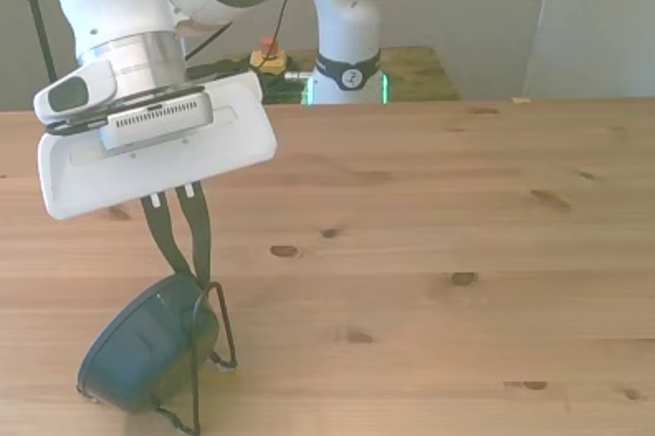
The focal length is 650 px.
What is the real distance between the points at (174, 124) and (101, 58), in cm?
8.1
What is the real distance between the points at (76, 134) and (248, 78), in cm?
15.6
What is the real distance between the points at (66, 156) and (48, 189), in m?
0.03
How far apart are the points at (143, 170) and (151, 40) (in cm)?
10.7
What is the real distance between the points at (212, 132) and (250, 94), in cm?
4.7
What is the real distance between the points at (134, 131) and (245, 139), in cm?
9.4
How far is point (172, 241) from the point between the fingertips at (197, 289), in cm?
4.9
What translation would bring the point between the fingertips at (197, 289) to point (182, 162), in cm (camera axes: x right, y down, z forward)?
-1.1, -11.0, -1.4
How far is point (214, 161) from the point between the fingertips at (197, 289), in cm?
11.2
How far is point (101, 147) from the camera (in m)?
0.53
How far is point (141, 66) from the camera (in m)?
0.51
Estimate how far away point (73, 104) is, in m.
0.51
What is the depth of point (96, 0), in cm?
51.5
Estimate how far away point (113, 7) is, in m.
0.52
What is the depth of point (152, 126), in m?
0.54
